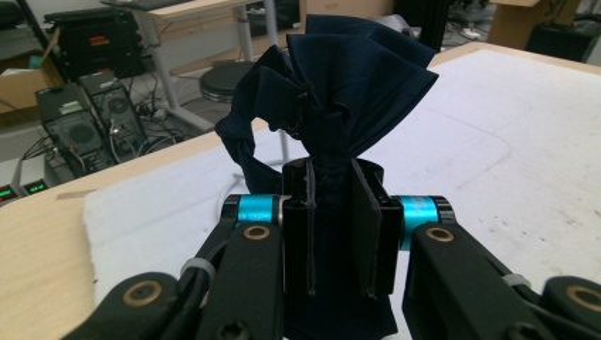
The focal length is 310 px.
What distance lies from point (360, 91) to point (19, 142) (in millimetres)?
2254

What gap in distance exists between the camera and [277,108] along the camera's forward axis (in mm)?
93

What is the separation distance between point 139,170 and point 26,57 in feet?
7.313

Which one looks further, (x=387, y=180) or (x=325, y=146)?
(x=387, y=180)

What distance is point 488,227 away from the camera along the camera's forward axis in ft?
0.933

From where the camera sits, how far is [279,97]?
9.2 cm

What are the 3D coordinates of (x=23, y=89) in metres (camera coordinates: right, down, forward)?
(-1.599, -0.463, 1.762)

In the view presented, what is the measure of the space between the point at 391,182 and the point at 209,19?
2.152 metres

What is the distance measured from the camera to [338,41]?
9.1cm

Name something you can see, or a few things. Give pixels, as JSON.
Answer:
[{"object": "dark navy bow tie", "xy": [333, 85]}]

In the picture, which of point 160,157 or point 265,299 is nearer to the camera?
point 265,299

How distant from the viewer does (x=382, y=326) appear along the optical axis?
9.0 cm

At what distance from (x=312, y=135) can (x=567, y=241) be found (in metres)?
0.300

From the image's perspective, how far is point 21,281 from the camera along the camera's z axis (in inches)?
10.95

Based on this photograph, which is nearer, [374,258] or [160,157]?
[374,258]

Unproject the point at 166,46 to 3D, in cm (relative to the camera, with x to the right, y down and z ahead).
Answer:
(-71.7, -66.4, 163.4)

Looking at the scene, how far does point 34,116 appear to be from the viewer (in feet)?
5.937

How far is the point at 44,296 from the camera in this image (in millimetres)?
262
